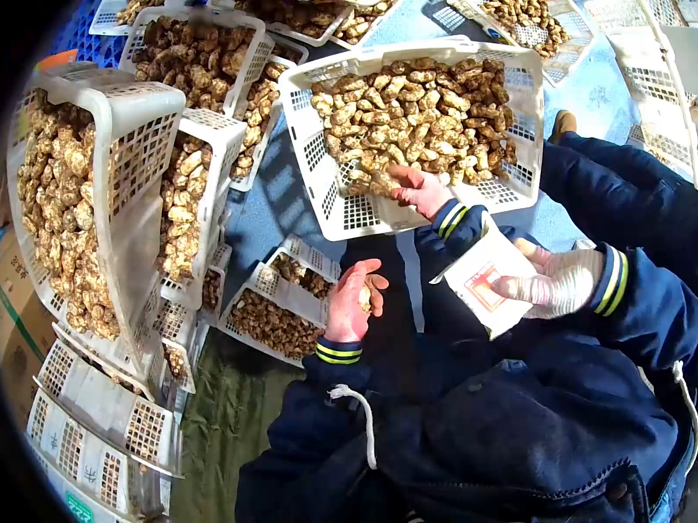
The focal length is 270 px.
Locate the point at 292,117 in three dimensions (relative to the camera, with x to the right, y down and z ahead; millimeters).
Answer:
(-107, -247, 412)

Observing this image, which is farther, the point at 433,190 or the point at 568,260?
the point at 433,190

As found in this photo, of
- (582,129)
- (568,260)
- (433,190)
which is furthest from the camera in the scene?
(582,129)

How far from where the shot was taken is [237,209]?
1.023m

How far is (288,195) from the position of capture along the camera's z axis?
3.348 ft

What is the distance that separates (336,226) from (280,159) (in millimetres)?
523

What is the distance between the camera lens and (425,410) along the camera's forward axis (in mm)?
226

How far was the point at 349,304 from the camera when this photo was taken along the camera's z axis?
0.370m

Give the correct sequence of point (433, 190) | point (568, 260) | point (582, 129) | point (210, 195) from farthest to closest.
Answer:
1. point (582, 129)
2. point (433, 190)
3. point (210, 195)
4. point (568, 260)

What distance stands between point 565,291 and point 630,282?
0.074 metres

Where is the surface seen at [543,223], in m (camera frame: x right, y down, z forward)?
(0.919, -0.184, 1.026)

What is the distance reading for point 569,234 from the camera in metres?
1.018

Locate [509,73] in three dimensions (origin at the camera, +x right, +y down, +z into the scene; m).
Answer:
(0.317, -0.403, 0.384)

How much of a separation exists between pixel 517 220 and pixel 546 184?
460mm

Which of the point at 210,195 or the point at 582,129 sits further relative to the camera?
the point at 582,129

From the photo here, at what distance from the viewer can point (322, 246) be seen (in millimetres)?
1190

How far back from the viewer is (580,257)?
203mm

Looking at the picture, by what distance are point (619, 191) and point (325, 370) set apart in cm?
65.9

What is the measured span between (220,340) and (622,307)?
63.62 inches

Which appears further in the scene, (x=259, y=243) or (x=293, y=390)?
(x=259, y=243)

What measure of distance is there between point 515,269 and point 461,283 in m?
0.061

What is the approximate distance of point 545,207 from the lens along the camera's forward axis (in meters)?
0.999

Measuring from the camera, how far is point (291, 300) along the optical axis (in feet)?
3.276
